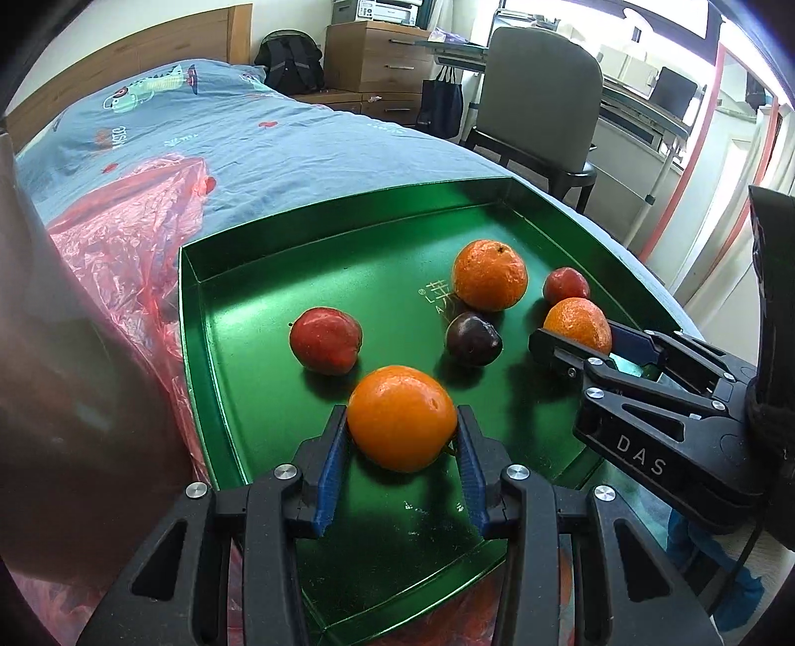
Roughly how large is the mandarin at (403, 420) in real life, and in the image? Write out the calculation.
Physical size ≈ 3.7 cm
Opposite edges: (357, 385), (441, 449)
Size in pixels = √((441 - 357)² + (449 - 385)²) = 106 px
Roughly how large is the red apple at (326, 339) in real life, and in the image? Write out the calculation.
Physical size ≈ 3.2 cm
Opposite edges: (291, 329), (359, 350)
Size in pixels = √((359 - 291)² + (350 - 329)²) = 71 px
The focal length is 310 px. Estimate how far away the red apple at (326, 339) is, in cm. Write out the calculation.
Distance = focal length · physical size / size in pixels = 310 · 3.2 / 71 = 14.0 cm
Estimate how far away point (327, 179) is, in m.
0.27
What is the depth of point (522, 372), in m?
0.16
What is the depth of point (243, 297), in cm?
17.2
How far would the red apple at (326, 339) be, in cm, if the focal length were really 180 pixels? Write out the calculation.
Distance = focal length · physical size / size in pixels = 180 · 3.2 / 71 = 8.1 cm
